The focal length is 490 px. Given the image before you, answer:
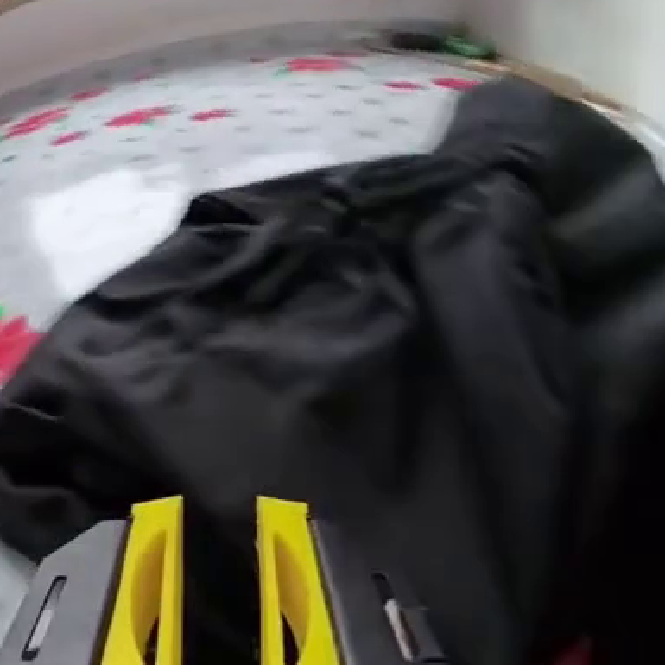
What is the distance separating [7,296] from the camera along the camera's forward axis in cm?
66.1

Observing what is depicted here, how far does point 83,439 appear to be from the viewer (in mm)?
342

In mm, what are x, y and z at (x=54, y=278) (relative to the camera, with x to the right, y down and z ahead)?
(-415, -108, 688)

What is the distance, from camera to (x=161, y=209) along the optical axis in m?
0.85

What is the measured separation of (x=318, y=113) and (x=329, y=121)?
0.08 metres

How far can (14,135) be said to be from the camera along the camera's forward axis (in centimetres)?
143.7

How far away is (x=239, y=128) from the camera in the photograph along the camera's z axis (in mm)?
1186

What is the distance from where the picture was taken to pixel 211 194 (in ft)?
2.35

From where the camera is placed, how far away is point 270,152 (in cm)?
104.3

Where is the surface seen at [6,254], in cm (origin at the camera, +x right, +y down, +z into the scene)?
(-56.7, -18.3, 77.2)

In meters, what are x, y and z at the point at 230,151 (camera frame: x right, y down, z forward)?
(-0.200, -0.406, 1.065)

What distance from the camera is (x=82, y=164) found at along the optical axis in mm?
1089

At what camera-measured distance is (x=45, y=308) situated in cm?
62.7
